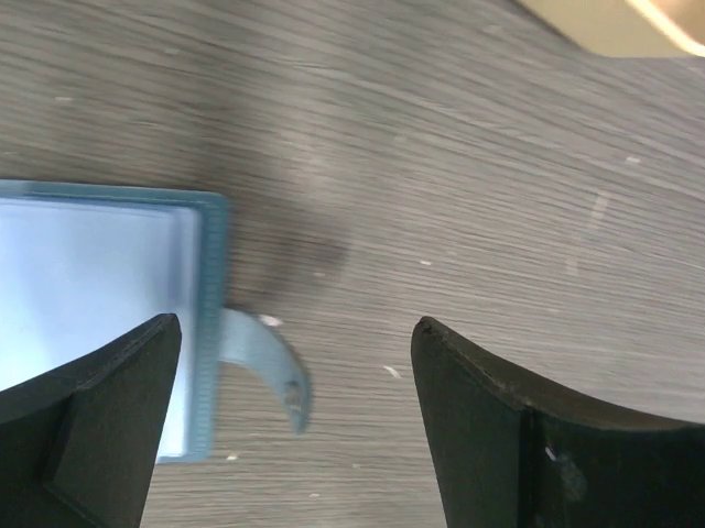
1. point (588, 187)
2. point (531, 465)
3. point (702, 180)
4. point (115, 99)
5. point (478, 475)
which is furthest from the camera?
point (702, 180)

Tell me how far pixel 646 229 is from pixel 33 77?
0.253m

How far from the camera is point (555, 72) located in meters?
0.184

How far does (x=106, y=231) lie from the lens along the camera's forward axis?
141 millimetres

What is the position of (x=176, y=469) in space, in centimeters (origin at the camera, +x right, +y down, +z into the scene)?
(-7.1, 8.3, 18.4)

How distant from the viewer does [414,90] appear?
165 mm

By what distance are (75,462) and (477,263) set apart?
0.540ft

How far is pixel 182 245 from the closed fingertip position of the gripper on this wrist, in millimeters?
45

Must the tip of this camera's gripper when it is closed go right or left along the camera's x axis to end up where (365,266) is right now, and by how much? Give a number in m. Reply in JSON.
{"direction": "right", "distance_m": 0.024}

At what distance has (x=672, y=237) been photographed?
0.246m

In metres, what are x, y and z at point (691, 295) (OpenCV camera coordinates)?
(0.178, 0.017, 0.270)

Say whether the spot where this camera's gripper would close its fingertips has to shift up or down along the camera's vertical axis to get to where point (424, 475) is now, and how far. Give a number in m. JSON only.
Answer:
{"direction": "down", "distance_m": 0.087}

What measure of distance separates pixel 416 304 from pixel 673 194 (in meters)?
0.135

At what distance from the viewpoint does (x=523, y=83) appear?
0.181 m

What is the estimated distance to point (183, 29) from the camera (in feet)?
0.427

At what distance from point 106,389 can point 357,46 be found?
0.123 meters

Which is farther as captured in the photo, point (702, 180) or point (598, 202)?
point (702, 180)

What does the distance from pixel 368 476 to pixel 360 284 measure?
0.104 metres

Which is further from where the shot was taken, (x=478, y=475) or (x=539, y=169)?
(x=539, y=169)

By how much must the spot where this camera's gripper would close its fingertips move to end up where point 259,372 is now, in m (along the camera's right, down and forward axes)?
(-0.017, 0.022, 0.034)

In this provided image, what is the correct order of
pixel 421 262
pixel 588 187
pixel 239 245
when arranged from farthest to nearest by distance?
1. pixel 588 187
2. pixel 421 262
3. pixel 239 245

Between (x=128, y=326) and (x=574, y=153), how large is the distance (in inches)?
7.23

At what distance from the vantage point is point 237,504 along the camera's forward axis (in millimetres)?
203

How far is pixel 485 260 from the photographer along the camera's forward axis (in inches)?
8.07

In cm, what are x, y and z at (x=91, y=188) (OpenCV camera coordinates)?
(-7.8, -2.3, 13.4)

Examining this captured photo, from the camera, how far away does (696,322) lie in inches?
11.06

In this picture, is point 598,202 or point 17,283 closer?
point 17,283
